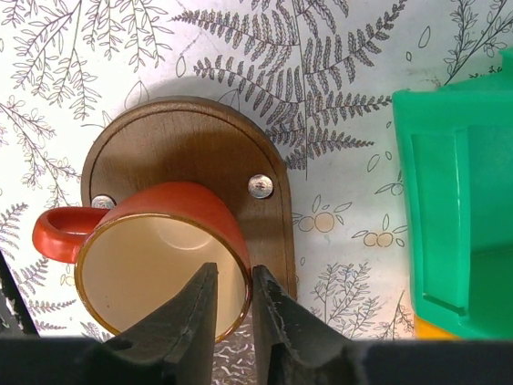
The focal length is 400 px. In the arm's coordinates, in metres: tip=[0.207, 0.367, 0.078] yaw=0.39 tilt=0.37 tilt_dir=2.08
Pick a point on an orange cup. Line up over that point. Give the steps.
Orange cup: at (137, 246)
Going straight down, the gripper lands at: (233, 271)
Error right in the picture ≈ -0.041 m
Error up in the picture ≈ 0.001 m
Picture right, in the arm's axes = (cos(yaw), sin(yaw)) = (cos(0.39), sin(0.39)) = (0.925, 0.380)
Picture up, in the arm's axes = (-sin(yaw), cos(yaw)) = (-0.380, 0.925)
Move = error right × picture right + error up × picture up = -0.041 × (0.925, 0.380) + 0.001 × (-0.380, 0.925) = (-0.038, -0.015) m
New position = tip + move = (0.207, 0.367) + (-0.038, -0.015) = (0.169, 0.352) m
Length of the move = √((-0.038)² + (-0.015)²) = 0.041 m
Lined up to begin with (within 0.02 m)? 0.041 ≥ 0.02, so no
